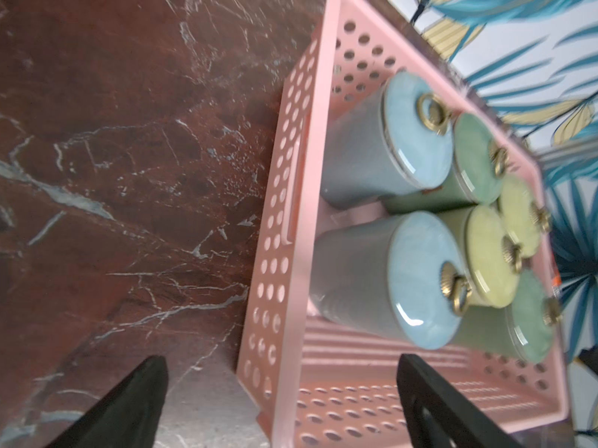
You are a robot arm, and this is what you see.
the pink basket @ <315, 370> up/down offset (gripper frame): Down: 0.104m.
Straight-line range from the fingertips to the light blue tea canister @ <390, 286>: 0.079m.
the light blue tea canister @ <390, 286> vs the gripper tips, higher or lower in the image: Higher.
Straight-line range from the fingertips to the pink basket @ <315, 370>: 0.127m.
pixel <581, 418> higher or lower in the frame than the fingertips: Lower.
